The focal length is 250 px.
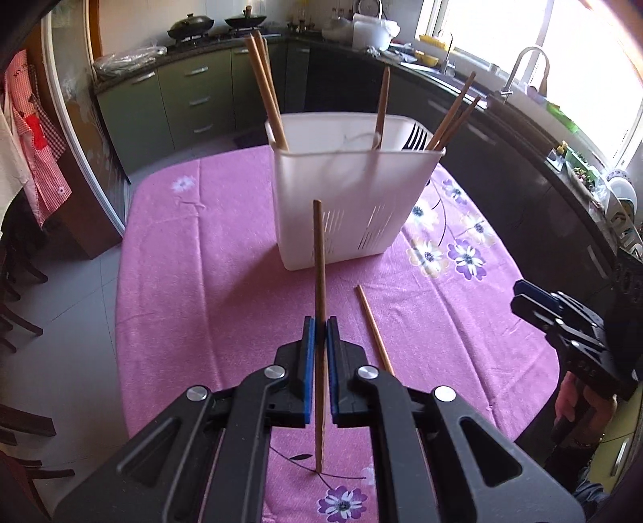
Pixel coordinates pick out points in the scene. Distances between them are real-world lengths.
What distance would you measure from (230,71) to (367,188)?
1.617 metres

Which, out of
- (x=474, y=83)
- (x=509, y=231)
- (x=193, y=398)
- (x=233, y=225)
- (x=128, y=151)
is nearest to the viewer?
(x=193, y=398)

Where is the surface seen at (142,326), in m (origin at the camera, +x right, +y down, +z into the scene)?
(-0.200, 0.071, 0.221)

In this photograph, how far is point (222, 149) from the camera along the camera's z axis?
1.538m

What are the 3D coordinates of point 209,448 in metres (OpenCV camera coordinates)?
(-0.031, 0.052, 0.050)

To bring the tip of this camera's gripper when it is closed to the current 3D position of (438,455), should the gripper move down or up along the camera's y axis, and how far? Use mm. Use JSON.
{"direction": "down", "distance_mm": 18}

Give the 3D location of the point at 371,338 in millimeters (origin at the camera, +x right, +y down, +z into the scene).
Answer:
(55, 78, 247)

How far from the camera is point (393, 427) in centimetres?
5.4

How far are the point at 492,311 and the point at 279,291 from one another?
285 millimetres

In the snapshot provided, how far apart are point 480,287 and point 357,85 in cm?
113.5

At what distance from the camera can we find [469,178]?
2.503 ft

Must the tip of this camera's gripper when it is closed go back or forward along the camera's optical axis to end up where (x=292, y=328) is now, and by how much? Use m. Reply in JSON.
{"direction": "forward", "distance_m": 0.114}

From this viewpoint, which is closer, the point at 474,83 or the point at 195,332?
the point at 195,332

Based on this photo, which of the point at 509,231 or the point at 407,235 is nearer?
the point at 407,235

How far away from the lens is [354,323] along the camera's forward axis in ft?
0.834

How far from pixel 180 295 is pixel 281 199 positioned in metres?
0.168

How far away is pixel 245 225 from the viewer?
308mm

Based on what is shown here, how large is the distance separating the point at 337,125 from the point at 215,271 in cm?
20.4

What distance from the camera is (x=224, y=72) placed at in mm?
1124

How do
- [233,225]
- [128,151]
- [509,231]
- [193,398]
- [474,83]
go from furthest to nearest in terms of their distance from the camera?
[128,151] > [474,83] > [509,231] > [233,225] > [193,398]

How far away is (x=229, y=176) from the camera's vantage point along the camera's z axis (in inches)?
14.11

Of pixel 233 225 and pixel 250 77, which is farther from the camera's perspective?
pixel 250 77

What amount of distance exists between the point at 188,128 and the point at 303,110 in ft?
2.615

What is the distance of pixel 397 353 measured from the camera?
24.0 cm

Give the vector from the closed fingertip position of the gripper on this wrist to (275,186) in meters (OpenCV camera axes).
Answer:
(-0.033, -0.094, 0.051)

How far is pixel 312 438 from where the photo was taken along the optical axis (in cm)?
18.8

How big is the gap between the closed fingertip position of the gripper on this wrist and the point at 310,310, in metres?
0.128
